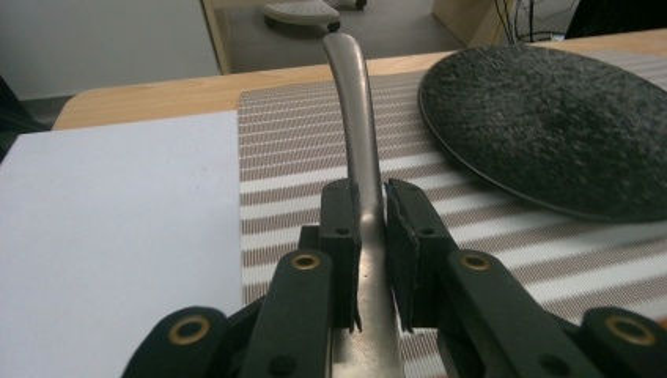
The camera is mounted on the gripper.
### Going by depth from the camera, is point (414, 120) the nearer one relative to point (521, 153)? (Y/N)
N.

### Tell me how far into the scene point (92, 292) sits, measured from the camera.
I'd say 18.5 centimetres.

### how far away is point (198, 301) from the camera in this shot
The camera is 18.1 centimetres from point (198, 301).

